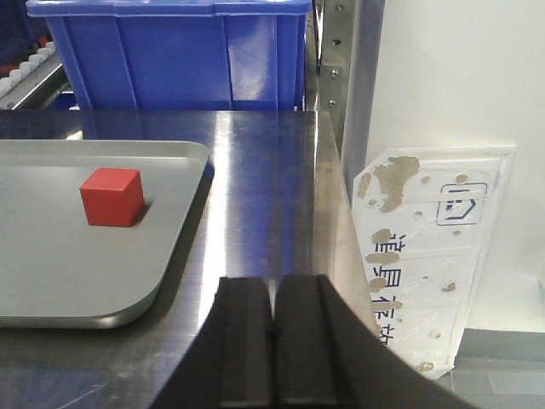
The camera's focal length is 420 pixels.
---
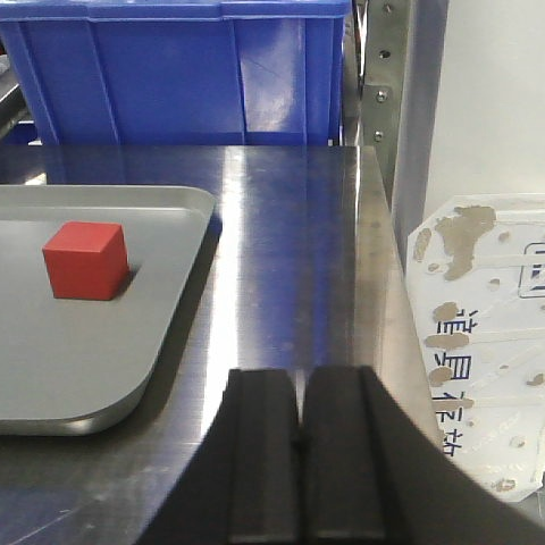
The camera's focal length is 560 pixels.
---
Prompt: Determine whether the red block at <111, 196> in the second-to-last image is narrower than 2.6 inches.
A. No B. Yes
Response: B.

